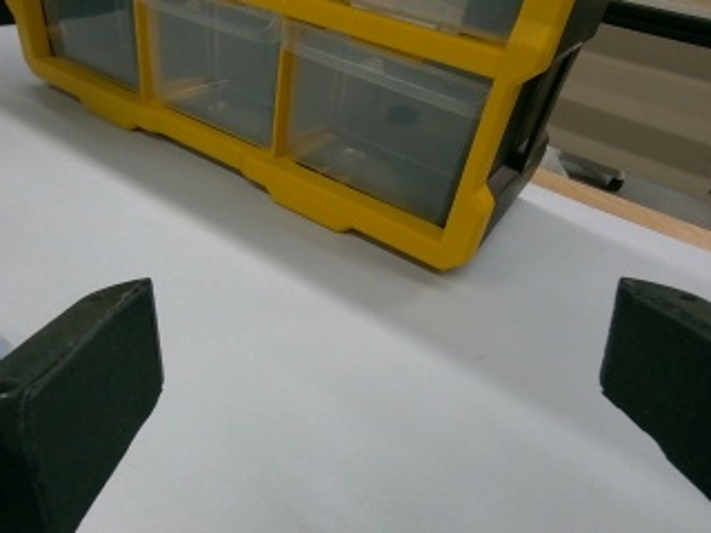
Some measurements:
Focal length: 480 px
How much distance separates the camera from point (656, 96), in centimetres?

From the viewpoint of this photo, point (656, 96) is 115.2 cm away.

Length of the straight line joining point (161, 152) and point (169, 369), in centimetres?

From point (161, 152) to point (169, 369) it is 19.9 cm.

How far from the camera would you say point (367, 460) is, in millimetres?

The depth of point (367, 460) is 173 mm.

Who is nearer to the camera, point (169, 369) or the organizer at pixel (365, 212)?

Comparing point (169, 369) with the organizer at pixel (365, 212), the nearer to the camera is point (169, 369).

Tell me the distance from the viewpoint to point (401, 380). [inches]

Seen from the camera, point (401, 380) lies at a depth of 8.1 in.

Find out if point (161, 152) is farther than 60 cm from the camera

nope

